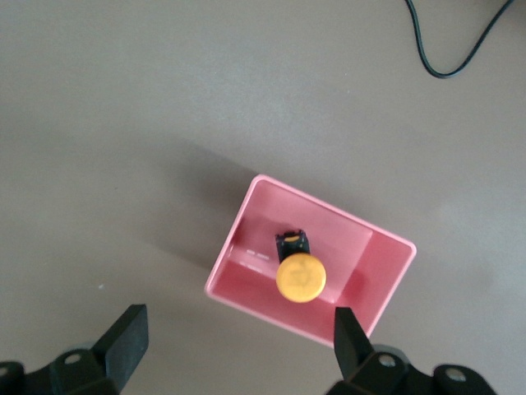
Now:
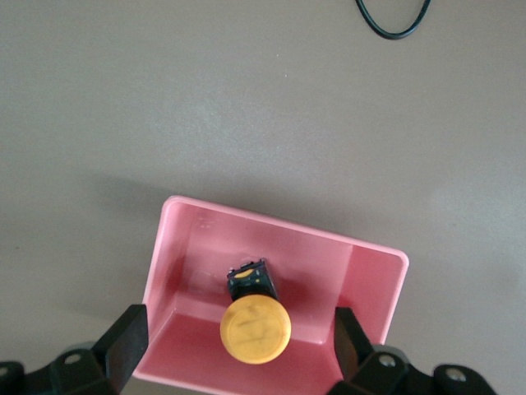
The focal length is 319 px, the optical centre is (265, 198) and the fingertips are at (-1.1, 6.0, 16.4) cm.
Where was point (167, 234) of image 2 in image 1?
[249, 202]
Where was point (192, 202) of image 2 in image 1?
[273, 181]
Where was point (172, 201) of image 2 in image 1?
[260, 178]
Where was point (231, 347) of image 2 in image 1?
[282, 287]
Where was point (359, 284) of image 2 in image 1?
[372, 262]
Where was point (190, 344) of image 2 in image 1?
[242, 282]
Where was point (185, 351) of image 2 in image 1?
[239, 286]
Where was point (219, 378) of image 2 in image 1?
[265, 308]
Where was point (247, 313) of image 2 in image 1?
[299, 266]
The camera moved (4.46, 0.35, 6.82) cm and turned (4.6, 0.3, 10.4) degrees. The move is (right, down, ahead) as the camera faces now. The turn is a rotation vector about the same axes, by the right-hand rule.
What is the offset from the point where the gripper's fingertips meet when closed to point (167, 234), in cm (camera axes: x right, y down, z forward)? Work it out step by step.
Same point in image 1: (249, 202)
Lens distortion: small
Without the rotation = (249, 202) rotated by (-4.6, -0.3, -10.4) degrees = (251, 231)
Shift in x = 251 - 167 = 84 px
Pixels from centre = 251 - 265 = -14 px
Depth = (focal length × move right - pixels from centre × move ahead) / shift = (319 × 4.46 - (-14) × 6.82) / 84 = (1422.74 - (-95.48)) / 84 = 1518.22 / 84 = 18.1 cm
Right of the camera = (x - centre x) × depth / focal length = (167 - 265) × 18.1 / 319 = -5.6 cm
Down from the camera = (y - centre y) × depth / focal length = (234 - 198) × 18.1 / 319 = 2.0 cm
Offset = (right, down, depth) - fingertips = (-5.6, 2.0, 18.1) - (-1.1, 6.0, 16.4) = (-4.5, -4.0, 1.7) cm
Is that point where the fingertips would close? no
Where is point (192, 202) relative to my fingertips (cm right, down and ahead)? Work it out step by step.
Same point in image 1: (273, 181)
Lens distortion: small
Without the rotation = (273, 181) rotated by (-4.6, -0.3, -10.4) degrees = (270, 205)
Shift in x = 270 - 192 = 78 px
Pixels from centre = 270 - 265 = 5 px
Depth = (focal length × move right - pixels from centre × move ahead) / shift = (319 × 4.46 - 5 × 6.82) / 78 = (1422.74 - 34.1) / 78 = 1388.64 / 78 = 17.8 cm
Right of the camera = (x - centre x) × depth / focal length = (192 - 265) × 17.8 / 319 = -4.1 cm
Down from the camera = (y - centre y) × depth / focal length = (202 - 198) × 17.8 / 319 = 0.2 cm
Offset = (right, down, depth) - fingertips = (-4.1, 0.2, 17.8) - (-1.1, 6.0, 16.4) = (-3.0, -5.8, 1.4) cm
Is that point where the fingertips would close? no
